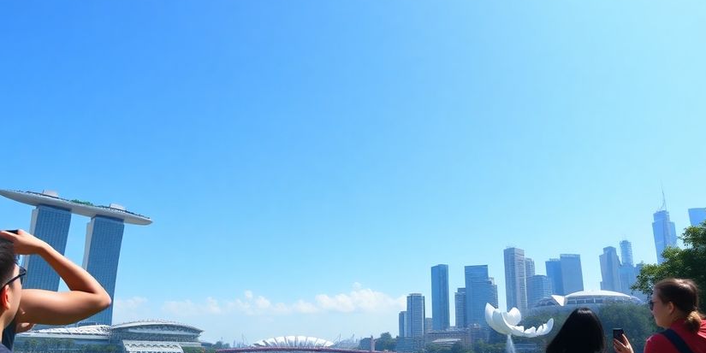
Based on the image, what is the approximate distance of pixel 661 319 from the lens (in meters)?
2.50

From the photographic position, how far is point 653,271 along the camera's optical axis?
18.9m

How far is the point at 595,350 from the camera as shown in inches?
102

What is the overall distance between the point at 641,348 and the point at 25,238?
75.3m

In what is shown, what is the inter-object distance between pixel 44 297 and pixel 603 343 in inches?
98.7

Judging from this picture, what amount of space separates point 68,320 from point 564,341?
2278mm

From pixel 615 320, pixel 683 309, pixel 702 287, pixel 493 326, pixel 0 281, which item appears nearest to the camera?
pixel 0 281

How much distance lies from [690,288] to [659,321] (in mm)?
235

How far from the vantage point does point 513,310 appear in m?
41.3

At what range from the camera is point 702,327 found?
94.1 inches

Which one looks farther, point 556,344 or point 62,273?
point 556,344

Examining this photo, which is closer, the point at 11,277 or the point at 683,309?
the point at 11,277

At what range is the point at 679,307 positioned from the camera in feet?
7.97

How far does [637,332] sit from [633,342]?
1285mm

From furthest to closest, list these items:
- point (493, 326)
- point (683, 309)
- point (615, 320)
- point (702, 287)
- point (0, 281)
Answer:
point (615, 320)
point (493, 326)
point (702, 287)
point (683, 309)
point (0, 281)

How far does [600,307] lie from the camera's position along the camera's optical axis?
2879 inches

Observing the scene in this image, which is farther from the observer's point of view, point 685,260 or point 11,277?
point 685,260

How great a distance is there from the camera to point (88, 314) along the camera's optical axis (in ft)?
5.38

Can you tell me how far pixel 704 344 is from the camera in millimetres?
2302

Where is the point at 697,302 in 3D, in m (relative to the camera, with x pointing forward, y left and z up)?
(2.44, -1.68, -0.62)

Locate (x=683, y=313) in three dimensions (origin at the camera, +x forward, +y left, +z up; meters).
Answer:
(2.42, -1.59, -0.66)

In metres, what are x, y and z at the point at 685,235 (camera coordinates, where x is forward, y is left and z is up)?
(18.00, -11.91, -2.11)

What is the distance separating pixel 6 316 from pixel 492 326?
42.5 m
